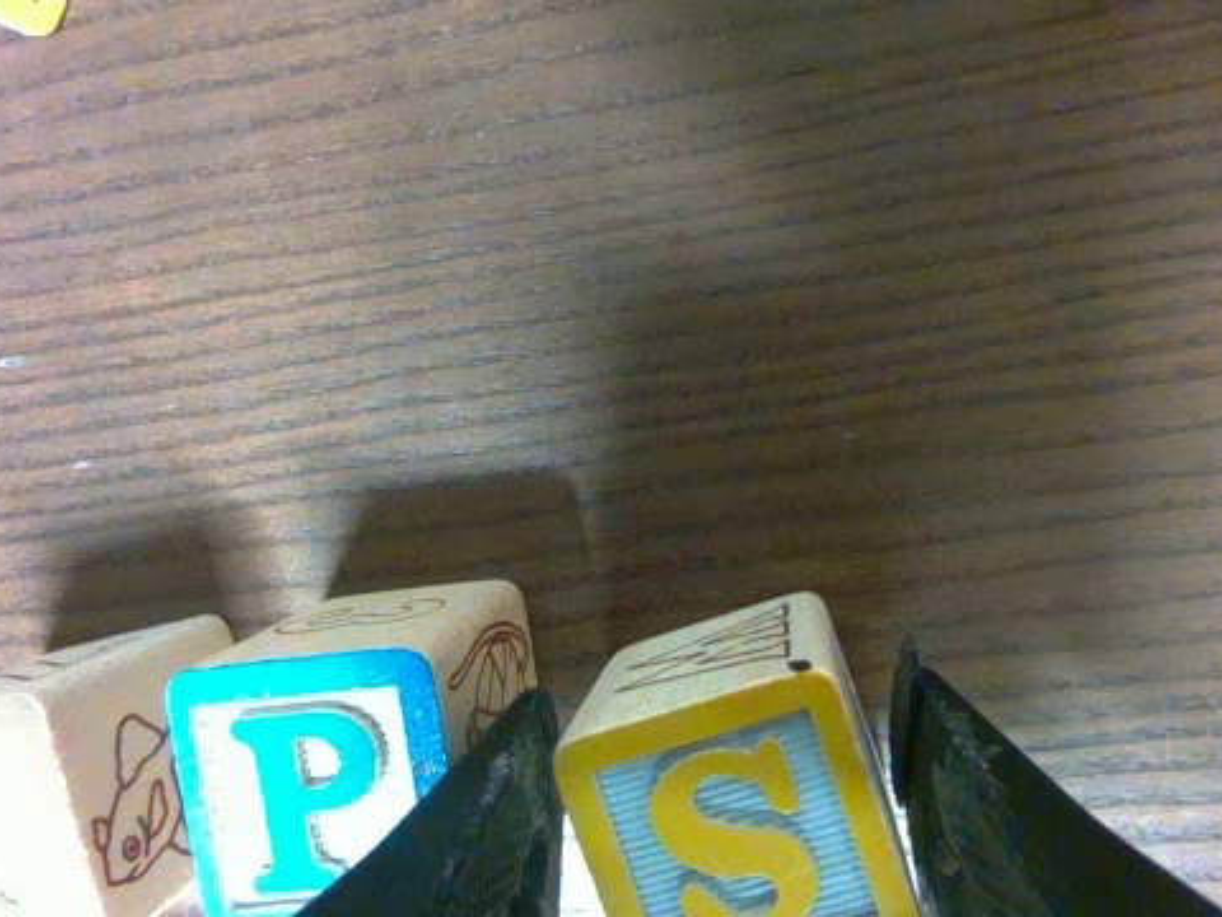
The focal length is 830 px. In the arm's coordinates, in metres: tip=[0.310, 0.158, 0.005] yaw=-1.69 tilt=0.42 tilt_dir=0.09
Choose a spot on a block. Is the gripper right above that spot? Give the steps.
Block: pixel (714, 760)
Going straight down, the gripper lands at: (708, 757)
Offset right in the picture ≈ 0.002 m
Offset up in the picture ≈ 0.005 m
Picture right, in the arm's axes = (cos(yaw), sin(yaw)) = (cos(-1.69), sin(-1.69)) = (-0.119, -0.993)
Picture up, in the arm's axes = (-sin(yaw), cos(yaw)) = (0.993, -0.119)
Move = offset right · picture right + offset up · picture up = 0.002 · (-0.119, -0.993) + 0.005 · (0.993, -0.119) = (0.005, -0.003) m
Goal = tip + move = (0.310, 0.158) + (0.005, -0.003) = (0.315, 0.155) m
Length of the move = √(0.005² + (-0.003)²) = 0.006 m
Lined up (within 0.02 m)? 0.006 < 0.02, so yes
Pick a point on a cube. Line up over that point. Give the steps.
Cube: pixel (324, 717)
Going straight down, the gripper lands at: (708, 757)
Offset right in the picture ≈ -0.037 m
Offset up in the picture ≈ 0.009 m
Picture right, in the arm's axes = (cos(yaw), sin(yaw)) = (cos(-1.69), sin(-1.69)) = (-0.119, -0.993)
Picture up, in the arm's axes = (-sin(yaw), cos(yaw)) = (0.993, -0.119)
Move = offset right · picture right + offset up · picture up = -0.037 · (-0.119, -0.993) + 0.009 · (0.993, -0.119) = (0.013, 0.036) m
Goal = tip + move = (0.310, 0.158) + (0.013, 0.036) = (0.323, 0.194) m
Length of the move = √(0.013² + 0.036²) = 0.038 m
Lined up before moving (within 0.02 m)? 0.038 ≥ 0.02, so no
